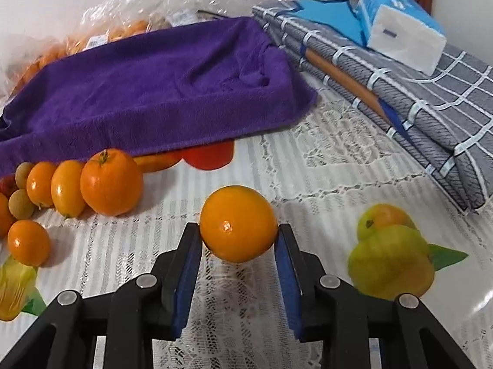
Looking at this image, is the grey checked cloth at x=465, y=120 placed to the right or the left of the purple towel at x=207, y=82? Answer: right
Which way across the photo must the grey checked cloth at x=465, y=120 be dragged so that it reaches the small orange at x=238, y=225? Answer right or left. Answer: left
For the grey checked cloth at x=465, y=120 to reach the small orange at x=238, y=225, which depth direction relative to the camera is needed: farther or closer? Answer: closer
Would getting the purple towel at x=207, y=82 to the grey checked cloth at x=465, y=120 involve moving it closer to the camera or farther from the camera? Answer: closer
Is the small orange at x=238, y=225 under 0.06 meters across? Answer: yes
If the robot picked up the purple towel at x=207, y=82 and carried it over to the small orange at x=238, y=225, would it move up or down in the image? Answer: down
In the image, should the grey checked cloth at x=465, y=120 move up or down to reach the small orange at x=238, y=225? Answer: down
